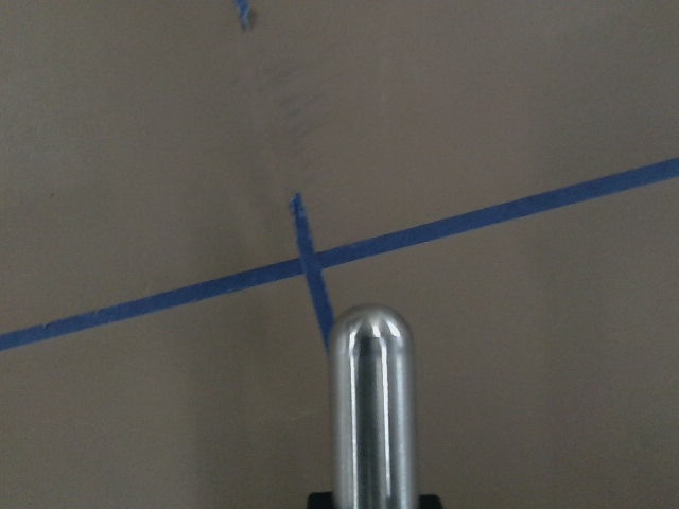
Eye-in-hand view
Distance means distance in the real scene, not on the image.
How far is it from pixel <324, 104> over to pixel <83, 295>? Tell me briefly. Close to 18.3 cm.
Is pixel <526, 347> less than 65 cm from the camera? Yes
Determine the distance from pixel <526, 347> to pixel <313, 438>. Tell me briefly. About 12.7 cm, straight-line.
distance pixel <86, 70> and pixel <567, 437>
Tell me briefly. Looks like 34.9 cm.
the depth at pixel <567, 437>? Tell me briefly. Depth: 26.0 cm.
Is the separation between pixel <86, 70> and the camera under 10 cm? No
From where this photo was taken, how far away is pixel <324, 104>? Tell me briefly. Approximately 28.3 cm.
